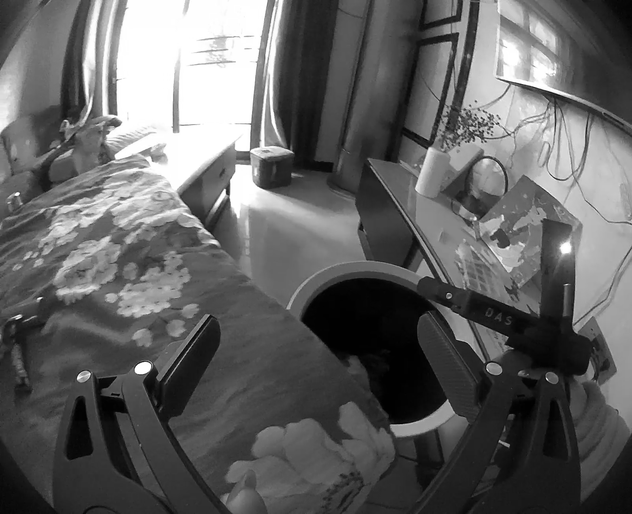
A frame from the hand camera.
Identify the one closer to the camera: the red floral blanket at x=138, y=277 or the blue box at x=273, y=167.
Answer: the red floral blanket
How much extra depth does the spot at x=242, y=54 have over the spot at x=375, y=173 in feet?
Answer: approximately 1.6 ft
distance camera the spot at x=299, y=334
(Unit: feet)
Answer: approximately 0.7 ft
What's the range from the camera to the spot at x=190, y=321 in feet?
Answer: approximately 0.6 ft
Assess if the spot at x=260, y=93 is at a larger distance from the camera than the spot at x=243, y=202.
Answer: yes
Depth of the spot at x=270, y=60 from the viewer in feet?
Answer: approximately 4.5 ft
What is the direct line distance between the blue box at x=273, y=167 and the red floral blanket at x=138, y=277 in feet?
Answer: approximately 4.9 ft
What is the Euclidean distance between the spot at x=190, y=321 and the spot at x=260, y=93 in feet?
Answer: approximately 7.0 ft
